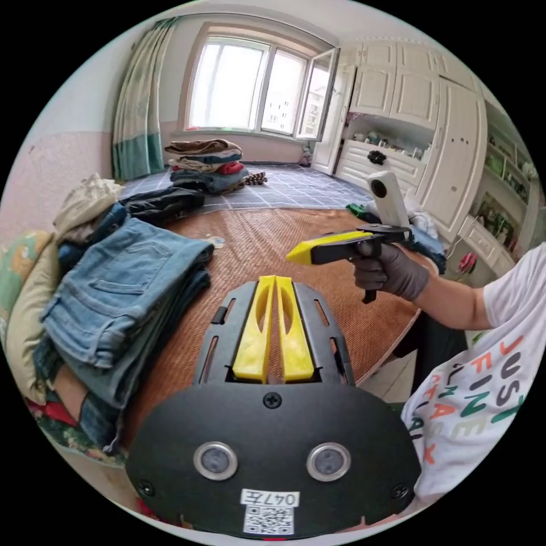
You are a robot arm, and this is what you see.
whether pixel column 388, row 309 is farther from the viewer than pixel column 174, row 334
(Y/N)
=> Y.
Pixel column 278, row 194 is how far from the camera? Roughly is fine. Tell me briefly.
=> Estimated at 44 inches.
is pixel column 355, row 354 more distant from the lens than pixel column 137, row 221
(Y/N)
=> N.
